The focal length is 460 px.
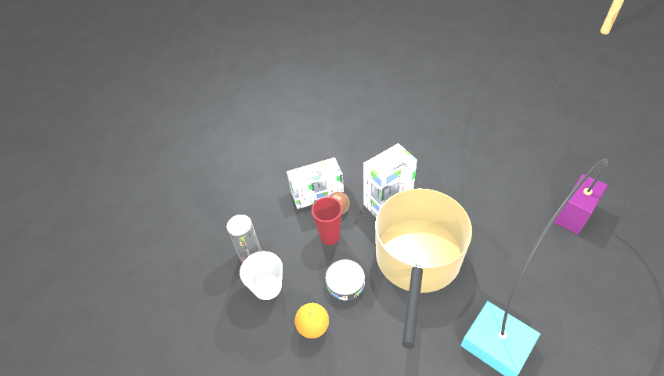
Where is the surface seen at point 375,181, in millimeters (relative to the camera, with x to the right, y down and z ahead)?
(96, -15, 1022)

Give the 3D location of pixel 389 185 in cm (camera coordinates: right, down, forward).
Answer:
(12.8, -0.6, 102.8)

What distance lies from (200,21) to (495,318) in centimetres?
145.6

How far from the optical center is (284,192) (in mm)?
1193

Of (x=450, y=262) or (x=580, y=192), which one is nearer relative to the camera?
(x=450, y=262)

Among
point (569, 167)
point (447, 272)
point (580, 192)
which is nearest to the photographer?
point (447, 272)

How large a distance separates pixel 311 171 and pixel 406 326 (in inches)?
17.96

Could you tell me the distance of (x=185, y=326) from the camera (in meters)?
0.981

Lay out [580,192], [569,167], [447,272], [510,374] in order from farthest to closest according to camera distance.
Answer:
1. [569,167]
2. [580,192]
3. [447,272]
4. [510,374]

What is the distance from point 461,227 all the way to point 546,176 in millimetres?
325

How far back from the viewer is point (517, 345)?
867mm

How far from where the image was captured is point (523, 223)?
42.91 inches

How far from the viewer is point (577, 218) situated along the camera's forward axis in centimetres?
103.0

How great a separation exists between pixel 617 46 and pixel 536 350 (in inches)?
43.24

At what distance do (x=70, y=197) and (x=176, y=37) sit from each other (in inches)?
29.15

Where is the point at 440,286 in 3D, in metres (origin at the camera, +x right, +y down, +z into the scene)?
(0.232, 0.210, 0.986)

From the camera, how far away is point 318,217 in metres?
1.059

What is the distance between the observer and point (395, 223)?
3.631 feet

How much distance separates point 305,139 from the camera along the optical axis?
1.307 meters

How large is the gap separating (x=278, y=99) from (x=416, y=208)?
0.594 m

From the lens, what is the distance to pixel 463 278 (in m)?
1.011

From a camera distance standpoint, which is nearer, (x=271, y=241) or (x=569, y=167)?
(x=271, y=241)
